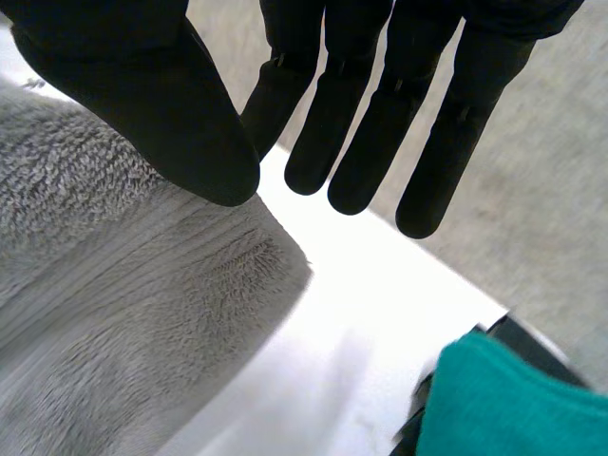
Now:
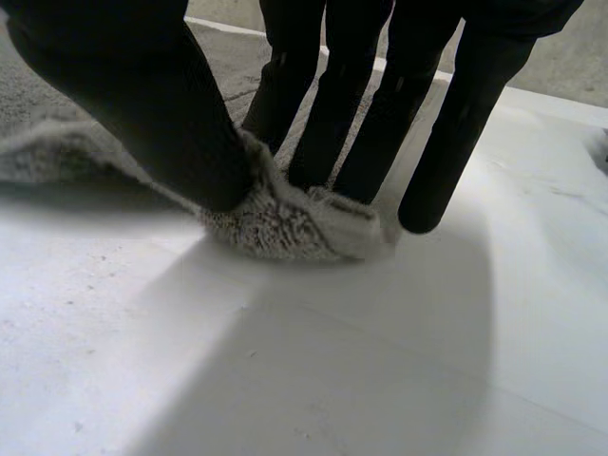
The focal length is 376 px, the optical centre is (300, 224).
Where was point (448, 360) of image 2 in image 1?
out of view
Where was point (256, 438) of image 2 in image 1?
out of view
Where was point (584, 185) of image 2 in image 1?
[385, 415]
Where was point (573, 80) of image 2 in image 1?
[480, 272]
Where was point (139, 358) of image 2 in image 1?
out of view
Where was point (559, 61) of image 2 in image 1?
[473, 255]
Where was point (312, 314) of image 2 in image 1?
out of view
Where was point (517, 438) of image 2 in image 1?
out of view
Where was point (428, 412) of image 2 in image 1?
out of view
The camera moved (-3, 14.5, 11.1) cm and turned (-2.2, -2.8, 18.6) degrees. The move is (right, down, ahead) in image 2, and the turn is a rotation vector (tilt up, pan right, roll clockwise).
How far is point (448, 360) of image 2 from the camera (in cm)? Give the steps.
In image 1: out of view, so can't triangulate
Depth by eye ≈ 10.3 cm
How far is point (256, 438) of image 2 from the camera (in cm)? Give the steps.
In image 1: out of view, so can't triangulate
Depth by eye ≈ 8.0 cm
